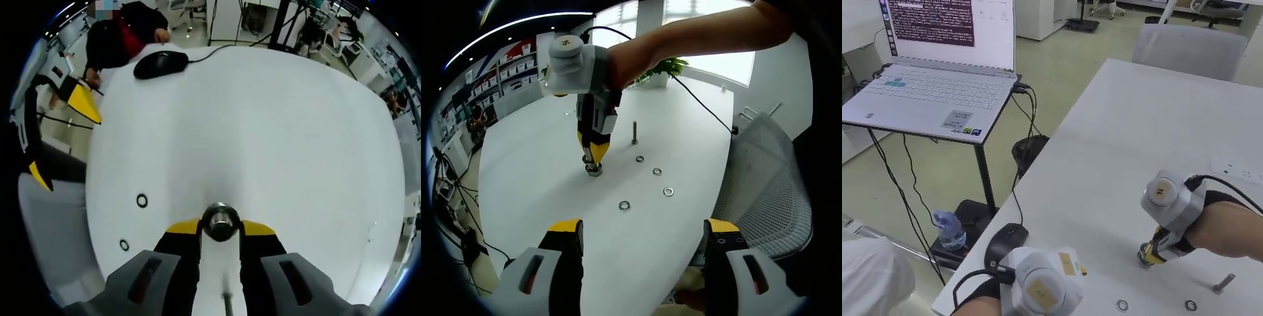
range to the spot at pixel (225, 220): 0.098 metres
closer to viewer the large bolt located at (220, 222) vs the spot at pixel (199, 90): The large bolt located at (220, 222)
the spot at pixel (199, 90) ↔ the large bolt located at (220, 222) distance: 0.187 metres
